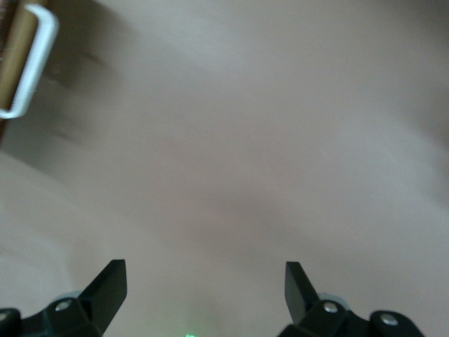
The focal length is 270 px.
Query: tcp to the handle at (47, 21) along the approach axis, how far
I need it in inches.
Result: 9.9in
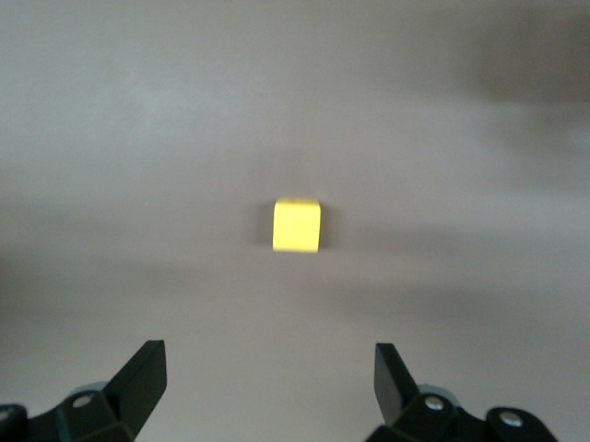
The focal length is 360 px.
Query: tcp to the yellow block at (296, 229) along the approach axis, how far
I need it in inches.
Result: 8.8in
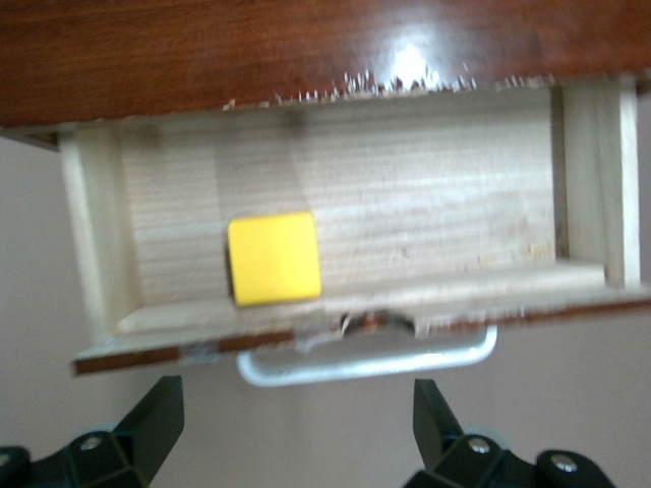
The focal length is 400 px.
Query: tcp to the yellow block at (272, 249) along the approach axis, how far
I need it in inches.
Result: 2.5in
